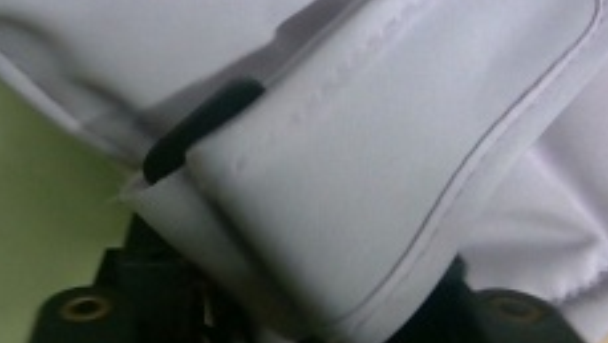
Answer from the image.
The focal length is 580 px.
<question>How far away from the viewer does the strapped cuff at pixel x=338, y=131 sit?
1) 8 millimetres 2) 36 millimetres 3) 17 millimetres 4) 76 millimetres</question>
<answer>4</answer>
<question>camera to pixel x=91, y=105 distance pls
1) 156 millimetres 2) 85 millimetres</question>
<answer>2</answer>
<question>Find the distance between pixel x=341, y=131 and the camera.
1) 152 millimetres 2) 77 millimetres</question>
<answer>2</answer>
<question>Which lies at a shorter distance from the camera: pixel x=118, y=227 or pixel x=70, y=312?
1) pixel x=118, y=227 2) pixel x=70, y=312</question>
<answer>2</answer>
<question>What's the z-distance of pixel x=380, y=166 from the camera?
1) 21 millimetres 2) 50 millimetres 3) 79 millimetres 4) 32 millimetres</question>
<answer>3</answer>
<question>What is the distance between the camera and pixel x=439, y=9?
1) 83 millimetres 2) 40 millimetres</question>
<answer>1</answer>
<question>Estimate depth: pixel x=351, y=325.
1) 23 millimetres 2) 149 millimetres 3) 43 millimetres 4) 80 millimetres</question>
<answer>4</answer>
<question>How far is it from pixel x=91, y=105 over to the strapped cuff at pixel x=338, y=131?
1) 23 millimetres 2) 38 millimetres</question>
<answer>2</answer>
